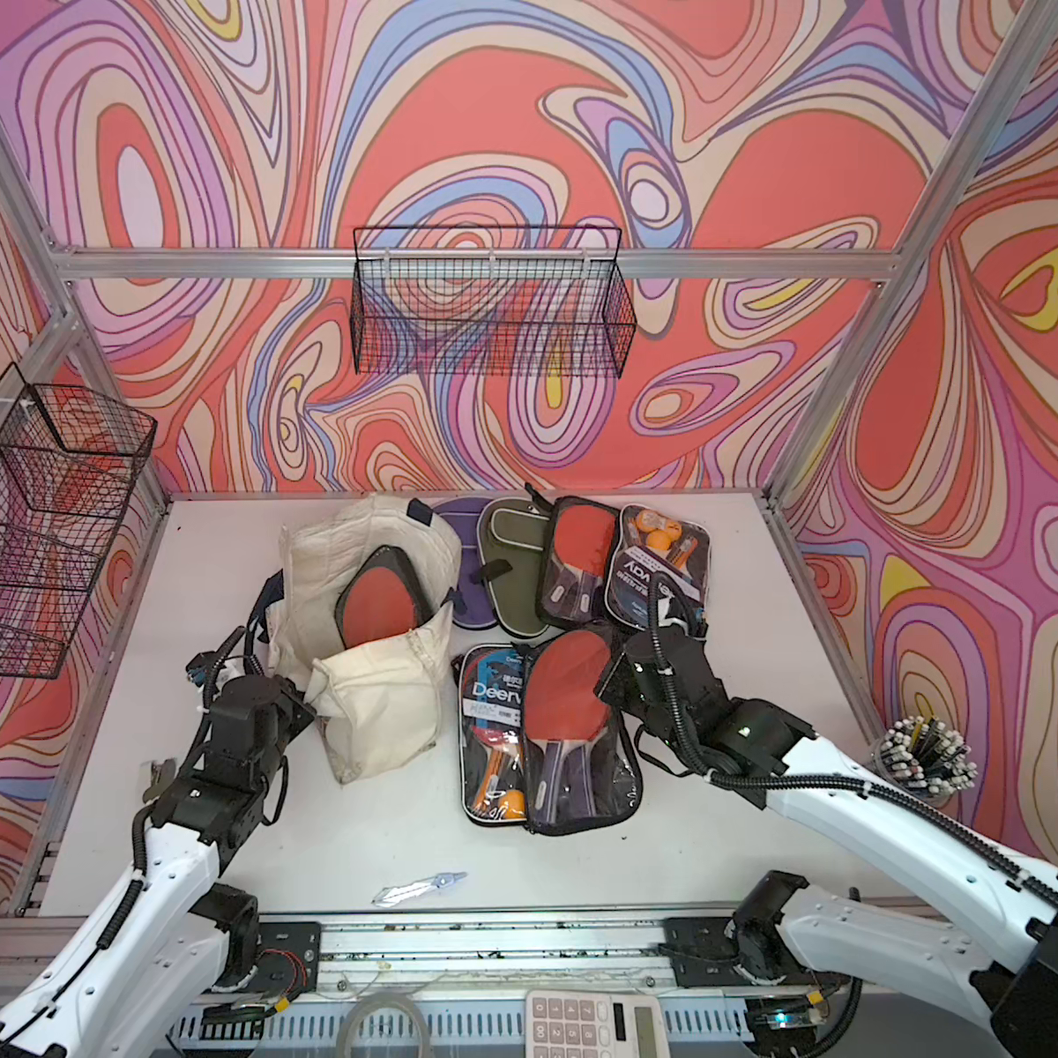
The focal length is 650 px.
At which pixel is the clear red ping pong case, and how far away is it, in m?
(580, 553), 1.085 m
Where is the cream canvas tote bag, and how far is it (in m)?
(376, 703), 0.816 m
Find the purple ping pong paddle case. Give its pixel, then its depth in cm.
(479, 612), 104.3 cm
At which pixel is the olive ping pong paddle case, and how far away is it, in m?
(515, 540), 1.103 m
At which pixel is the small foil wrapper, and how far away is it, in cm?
(404, 891), 79.5 cm
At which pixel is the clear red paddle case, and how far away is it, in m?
(384, 598), 0.993 m
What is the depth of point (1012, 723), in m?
0.752
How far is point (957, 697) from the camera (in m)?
0.843
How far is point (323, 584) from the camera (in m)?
1.033
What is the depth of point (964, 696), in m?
0.821
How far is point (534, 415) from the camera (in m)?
1.139
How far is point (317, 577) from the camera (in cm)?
100.9
